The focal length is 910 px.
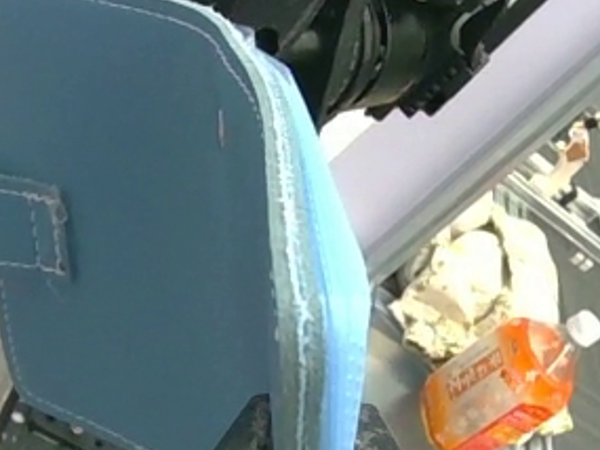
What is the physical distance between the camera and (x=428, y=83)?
35.9cm

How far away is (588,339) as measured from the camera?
0.845 metres

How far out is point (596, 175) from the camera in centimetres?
160.7

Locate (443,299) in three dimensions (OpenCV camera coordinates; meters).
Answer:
(0.158, 0.083, 0.998)

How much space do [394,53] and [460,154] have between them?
626 millimetres

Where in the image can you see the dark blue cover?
[135,232]

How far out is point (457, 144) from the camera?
0.920 meters

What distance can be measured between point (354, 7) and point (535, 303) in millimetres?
859

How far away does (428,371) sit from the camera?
0.986 meters

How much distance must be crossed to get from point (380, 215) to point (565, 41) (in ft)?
0.868

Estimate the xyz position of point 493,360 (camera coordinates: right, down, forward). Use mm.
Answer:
(187, 131, 866)

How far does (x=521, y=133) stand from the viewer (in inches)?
34.83

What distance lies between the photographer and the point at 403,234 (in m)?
0.981

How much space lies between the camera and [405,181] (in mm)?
953
